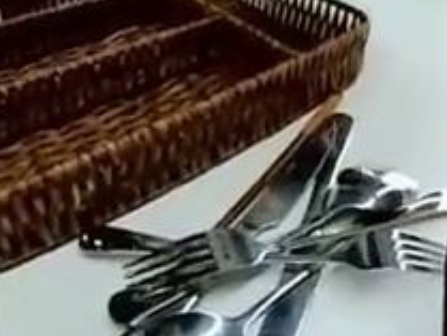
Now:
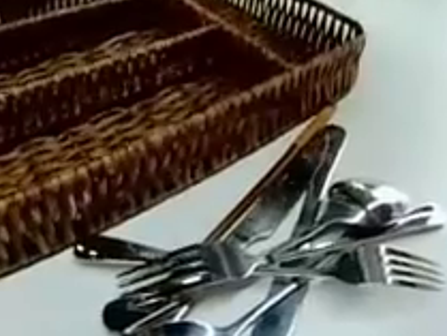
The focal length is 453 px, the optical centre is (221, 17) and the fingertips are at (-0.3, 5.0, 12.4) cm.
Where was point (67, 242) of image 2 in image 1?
[71, 234]
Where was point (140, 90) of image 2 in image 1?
[144, 82]
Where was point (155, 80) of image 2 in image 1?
[158, 71]
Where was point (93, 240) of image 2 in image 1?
[98, 231]
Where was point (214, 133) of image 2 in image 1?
[220, 121]
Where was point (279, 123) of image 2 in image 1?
[285, 111]
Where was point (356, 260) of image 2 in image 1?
[368, 246]
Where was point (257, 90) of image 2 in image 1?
[263, 77]
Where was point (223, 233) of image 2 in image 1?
[232, 221]
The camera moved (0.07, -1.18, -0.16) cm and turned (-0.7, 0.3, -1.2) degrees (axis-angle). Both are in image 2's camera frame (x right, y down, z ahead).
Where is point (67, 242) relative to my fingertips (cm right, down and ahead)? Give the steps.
Match in image 1: (71, 234)
Lens distortion: too large to triangulate
Depth by eye ≈ 21.3 cm
Right of the camera ≈ -8.3 cm
Down from the camera ≈ 12.2 cm
Offset = (right, down, depth) − fingertips = (-8.3, 12.2, 21.3) − (-0.3, 5.0, 12.4) = (-8.0, 7.2, 8.9) cm
Between the fingers? no
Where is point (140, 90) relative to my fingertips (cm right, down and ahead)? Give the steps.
Match in image 1: (144, 82)
Lens distortion: too large to triangulate
Depth by eye ≈ 32.4 cm
Right of the camera ≈ -5.9 cm
Down from the camera ≈ 5.4 cm
Offset = (right, down, depth) − fingertips = (-5.9, 5.4, 32.4) − (-0.3, 5.0, 12.4) = (-5.6, 0.4, 20.0) cm
Between the fingers? no
